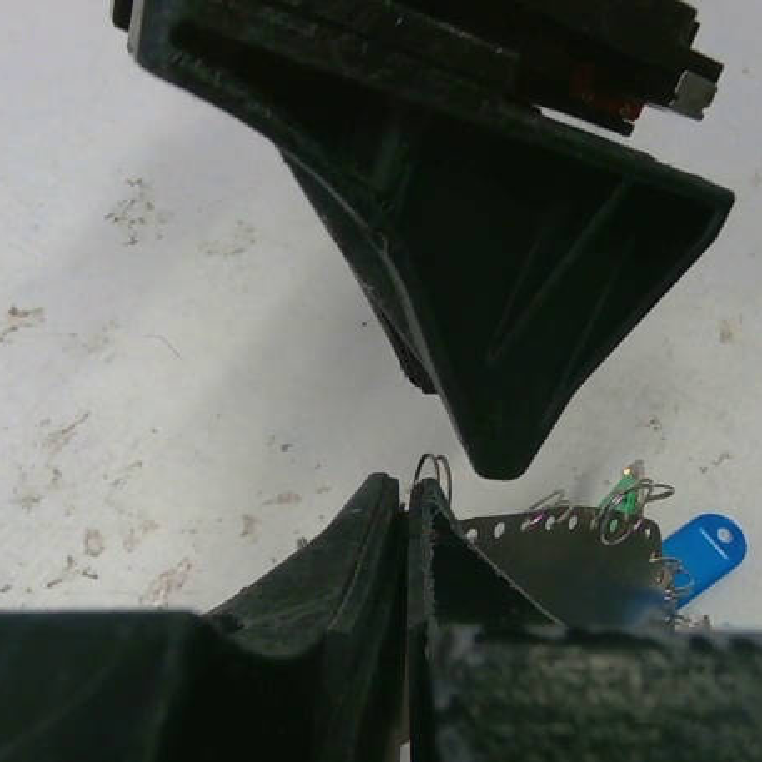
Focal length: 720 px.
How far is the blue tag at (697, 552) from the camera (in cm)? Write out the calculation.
True span ≈ 2.2 cm
Endpoints: (679, 528), (718, 580)
Span in the image = √((718 - 679)² + (580 - 528)²) = 65 px
Distance = focal length × true span / span in the image = 720 × 2.2 / 65 = 24.4 cm
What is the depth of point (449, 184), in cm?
12.3
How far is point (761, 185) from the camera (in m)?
0.342
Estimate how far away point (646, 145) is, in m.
0.351
